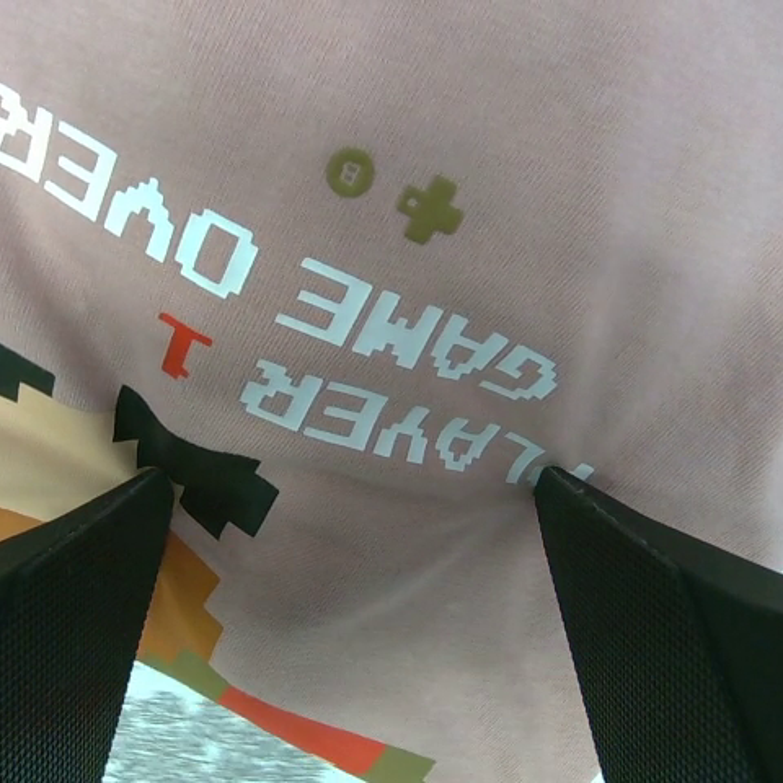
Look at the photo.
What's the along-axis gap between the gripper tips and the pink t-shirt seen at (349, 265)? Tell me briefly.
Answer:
Something like 7 mm.
